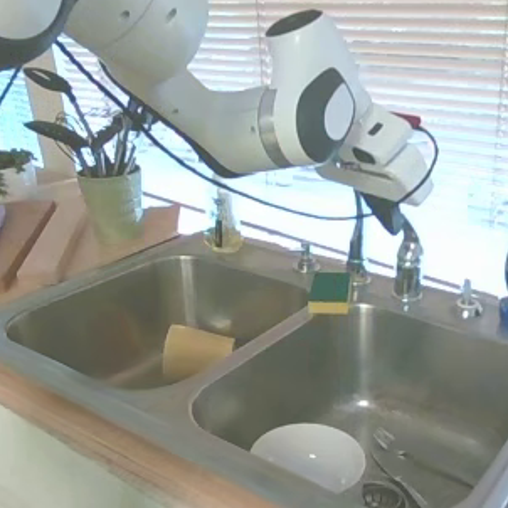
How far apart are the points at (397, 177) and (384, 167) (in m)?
0.020
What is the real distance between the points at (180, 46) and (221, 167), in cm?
23.4
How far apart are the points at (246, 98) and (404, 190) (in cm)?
21.8
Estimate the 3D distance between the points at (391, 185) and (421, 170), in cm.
4.4
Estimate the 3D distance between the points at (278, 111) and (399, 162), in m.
0.172
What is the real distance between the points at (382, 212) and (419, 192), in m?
0.116
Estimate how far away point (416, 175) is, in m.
0.802
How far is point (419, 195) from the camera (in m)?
0.814
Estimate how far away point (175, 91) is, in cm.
66.3
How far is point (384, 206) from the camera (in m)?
0.902
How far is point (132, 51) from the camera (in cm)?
51.5
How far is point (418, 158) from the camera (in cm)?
79.8
